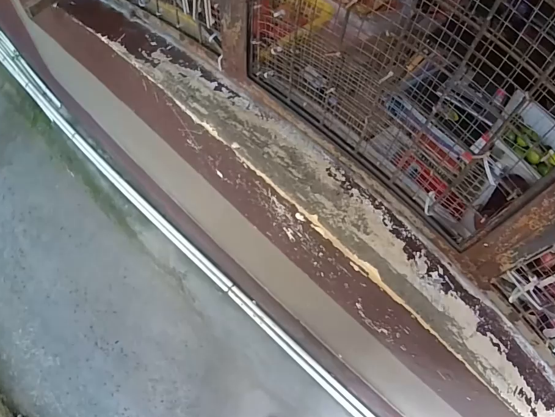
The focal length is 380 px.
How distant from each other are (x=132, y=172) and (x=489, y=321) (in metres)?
1.398

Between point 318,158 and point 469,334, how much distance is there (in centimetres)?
28.6

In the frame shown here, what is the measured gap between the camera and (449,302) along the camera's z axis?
40.0cm

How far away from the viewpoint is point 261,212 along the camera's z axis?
1.844 feet

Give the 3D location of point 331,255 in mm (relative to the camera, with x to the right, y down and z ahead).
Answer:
(69, 59, 473)

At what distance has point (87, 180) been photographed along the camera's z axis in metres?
1.549

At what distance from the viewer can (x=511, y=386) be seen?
35.8 centimetres

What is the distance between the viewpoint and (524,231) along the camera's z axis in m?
0.297

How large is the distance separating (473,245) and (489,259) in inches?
0.97

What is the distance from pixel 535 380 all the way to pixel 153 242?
1338 mm

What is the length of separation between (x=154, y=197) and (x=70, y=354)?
29.57 inches

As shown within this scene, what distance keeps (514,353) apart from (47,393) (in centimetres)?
162.7

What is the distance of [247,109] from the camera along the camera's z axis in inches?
19.58

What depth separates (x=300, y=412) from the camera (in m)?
1.217

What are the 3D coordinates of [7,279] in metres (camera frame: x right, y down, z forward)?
(-1.278, 0.299, 1.417)

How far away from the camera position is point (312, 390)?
1.193m

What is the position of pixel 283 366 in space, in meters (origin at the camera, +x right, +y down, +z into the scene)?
(0.021, 0.553, 1.243)

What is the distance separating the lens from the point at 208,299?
4.366 ft
